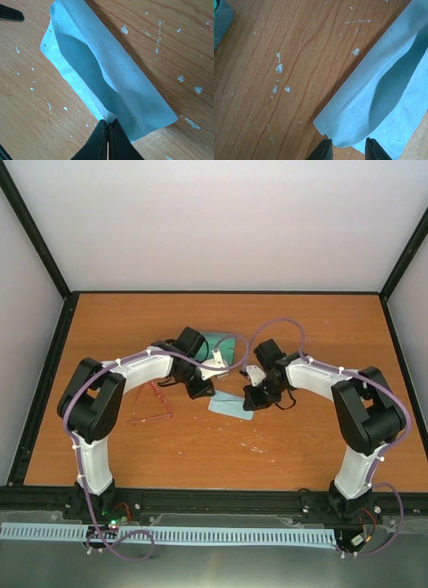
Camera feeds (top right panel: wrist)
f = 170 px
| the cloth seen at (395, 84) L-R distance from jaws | right: 3.4 cm |
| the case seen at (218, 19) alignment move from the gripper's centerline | left: 8.5 cm, up: 6.7 cm |
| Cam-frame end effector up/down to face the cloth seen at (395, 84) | up |
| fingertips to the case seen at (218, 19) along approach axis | 4.4 cm |
